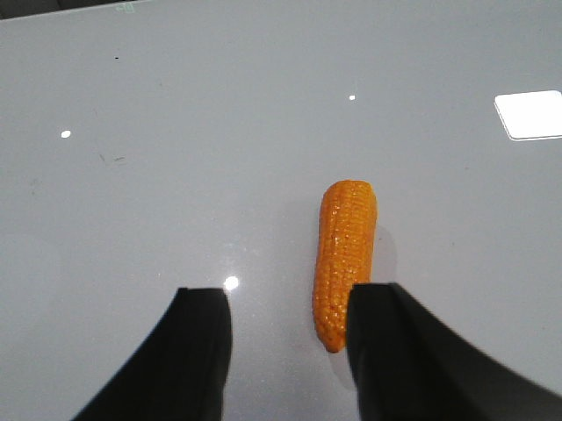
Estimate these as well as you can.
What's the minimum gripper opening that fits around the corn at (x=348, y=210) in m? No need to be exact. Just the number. 0.04
